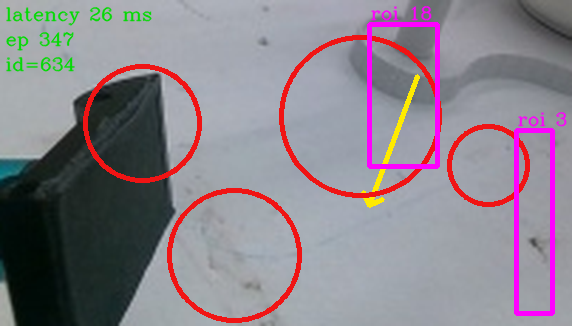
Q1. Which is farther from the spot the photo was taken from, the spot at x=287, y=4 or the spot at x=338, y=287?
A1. The spot at x=287, y=4.

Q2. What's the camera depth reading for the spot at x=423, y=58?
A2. Roughly 0.298m.

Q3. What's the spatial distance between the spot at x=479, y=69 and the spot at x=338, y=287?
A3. Roughly 0.168m.

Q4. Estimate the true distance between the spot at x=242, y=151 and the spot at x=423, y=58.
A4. Roughly 0.113m.

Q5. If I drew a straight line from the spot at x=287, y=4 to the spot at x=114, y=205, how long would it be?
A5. Roughly 0.273m.

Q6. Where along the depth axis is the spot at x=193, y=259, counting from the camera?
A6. Roughly 0.199m.

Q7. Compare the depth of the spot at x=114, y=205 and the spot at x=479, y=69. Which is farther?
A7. The spot at x=479, y=69.

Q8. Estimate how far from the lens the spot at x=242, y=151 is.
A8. Roughly 0.241m.

